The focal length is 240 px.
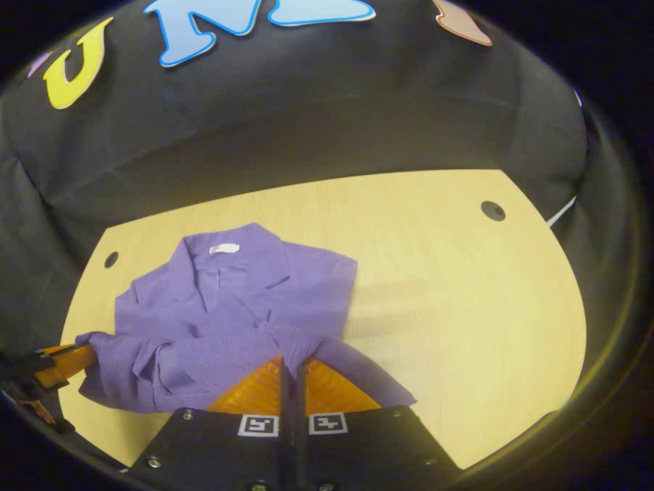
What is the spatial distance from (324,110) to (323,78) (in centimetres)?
7.2

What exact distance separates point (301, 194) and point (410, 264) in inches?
10.61

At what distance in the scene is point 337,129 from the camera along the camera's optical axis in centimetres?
39.1

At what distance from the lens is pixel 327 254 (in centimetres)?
32.3

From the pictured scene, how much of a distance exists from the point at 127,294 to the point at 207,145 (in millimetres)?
376

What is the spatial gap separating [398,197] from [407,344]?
0.301m

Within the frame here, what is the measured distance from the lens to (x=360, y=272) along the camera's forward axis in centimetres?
33.0

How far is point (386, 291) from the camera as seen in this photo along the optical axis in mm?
305

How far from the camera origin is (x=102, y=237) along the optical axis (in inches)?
19.84

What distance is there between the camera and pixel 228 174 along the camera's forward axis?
45.1 centimetres

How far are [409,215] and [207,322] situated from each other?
15.09 inches

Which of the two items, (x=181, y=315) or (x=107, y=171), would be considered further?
(x=107, y=171)

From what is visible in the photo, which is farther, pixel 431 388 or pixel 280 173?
pixel 280 173

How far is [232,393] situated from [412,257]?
1.031 ft

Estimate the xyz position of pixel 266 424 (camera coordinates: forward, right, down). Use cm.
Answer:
(5.7, -1.8, 7.3)

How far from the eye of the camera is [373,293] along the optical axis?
1.002 feet

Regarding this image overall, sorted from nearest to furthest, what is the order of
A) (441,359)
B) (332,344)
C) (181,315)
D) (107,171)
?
1. (332,344)
2. (441,359)
3. (181,315)
4. (107,171)

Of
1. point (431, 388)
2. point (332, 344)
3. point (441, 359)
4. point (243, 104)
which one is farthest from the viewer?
point (243, 104)

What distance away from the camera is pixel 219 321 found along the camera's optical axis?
27.1 cm

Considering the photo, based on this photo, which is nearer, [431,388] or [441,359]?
[431,388]

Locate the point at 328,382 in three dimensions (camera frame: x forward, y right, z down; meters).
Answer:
(0.103, 0.004, 0.082)

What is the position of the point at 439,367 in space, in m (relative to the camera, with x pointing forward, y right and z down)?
(0.223, 0.145, 0.164)

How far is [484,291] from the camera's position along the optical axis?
11.13 inches
